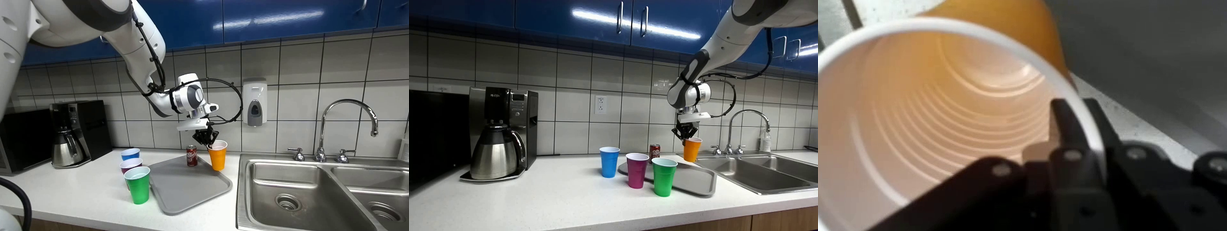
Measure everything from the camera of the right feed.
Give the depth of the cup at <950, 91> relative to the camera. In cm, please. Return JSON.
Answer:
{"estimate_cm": 23.8}
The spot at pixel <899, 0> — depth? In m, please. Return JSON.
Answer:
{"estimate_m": 0.286}
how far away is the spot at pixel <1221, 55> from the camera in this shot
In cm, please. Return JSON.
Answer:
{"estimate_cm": 28.8}
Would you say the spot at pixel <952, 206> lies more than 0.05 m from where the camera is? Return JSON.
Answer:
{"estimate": true}
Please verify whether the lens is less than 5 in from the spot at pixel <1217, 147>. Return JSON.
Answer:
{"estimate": false}
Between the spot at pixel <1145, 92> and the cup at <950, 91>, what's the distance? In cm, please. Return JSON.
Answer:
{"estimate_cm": 11.7}
